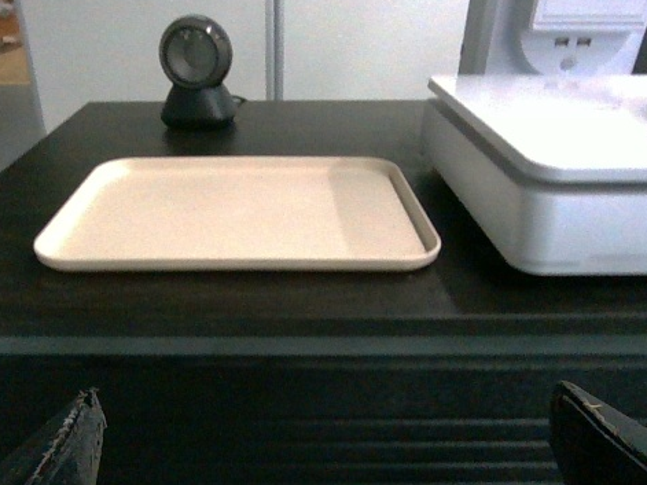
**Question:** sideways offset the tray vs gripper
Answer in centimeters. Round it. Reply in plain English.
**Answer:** For the fingers to line up with the tray, the hand should shift 10 cm to the left.

